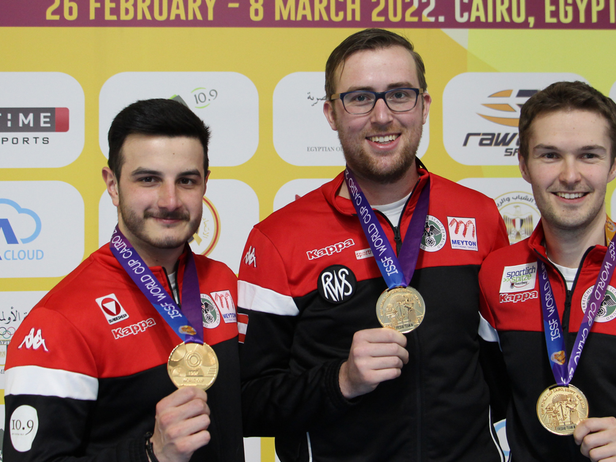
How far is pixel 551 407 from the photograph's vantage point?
1.44m

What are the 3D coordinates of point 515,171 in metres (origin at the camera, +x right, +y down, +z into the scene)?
(1.13, -0.32, 3.06)

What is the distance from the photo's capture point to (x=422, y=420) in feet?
5.28

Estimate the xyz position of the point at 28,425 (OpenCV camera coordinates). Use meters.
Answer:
(-0.67, 0.46, 1.39)

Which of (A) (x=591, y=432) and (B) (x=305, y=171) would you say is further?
(B) (x=305, y=171)

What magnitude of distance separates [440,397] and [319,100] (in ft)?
6.11

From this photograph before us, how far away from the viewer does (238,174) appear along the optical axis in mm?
3027

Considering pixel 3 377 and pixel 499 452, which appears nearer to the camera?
pixel 499 452

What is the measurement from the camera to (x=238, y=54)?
9.95ft

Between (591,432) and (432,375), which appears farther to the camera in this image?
(432,375)

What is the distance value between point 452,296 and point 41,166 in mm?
2305

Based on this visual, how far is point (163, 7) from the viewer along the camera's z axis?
302 cm

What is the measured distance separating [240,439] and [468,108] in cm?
214

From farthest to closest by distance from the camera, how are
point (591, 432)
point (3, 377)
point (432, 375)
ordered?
point (3, 377) → point (432, 375) → point (591, 432)

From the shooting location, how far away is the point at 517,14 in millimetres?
3085

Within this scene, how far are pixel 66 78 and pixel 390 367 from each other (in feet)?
8.01

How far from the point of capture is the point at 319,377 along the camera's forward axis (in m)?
1.60

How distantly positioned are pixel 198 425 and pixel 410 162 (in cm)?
96

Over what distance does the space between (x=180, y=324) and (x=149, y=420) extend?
263 millimetres

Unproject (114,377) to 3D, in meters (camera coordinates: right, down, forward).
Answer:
(-0.50, 0.38, 1.51)

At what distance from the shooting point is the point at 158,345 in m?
1.59

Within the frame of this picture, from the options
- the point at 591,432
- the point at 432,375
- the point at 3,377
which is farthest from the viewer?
the point at 3,377

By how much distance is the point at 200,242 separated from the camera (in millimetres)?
3048
